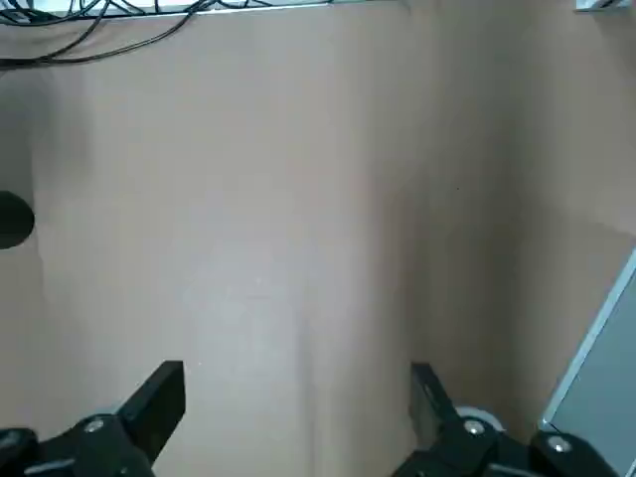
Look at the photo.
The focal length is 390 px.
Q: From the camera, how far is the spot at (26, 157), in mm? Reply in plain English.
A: The estimated depth of the spot at (26, 157) from the camera is 612 mm.
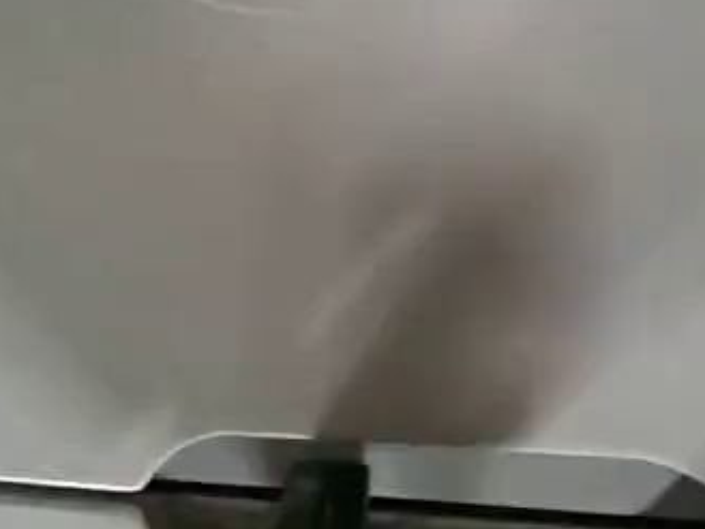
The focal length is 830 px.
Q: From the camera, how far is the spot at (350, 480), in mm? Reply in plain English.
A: The estimated depth of the spot at (350, 480) from the camera is 142 mm.
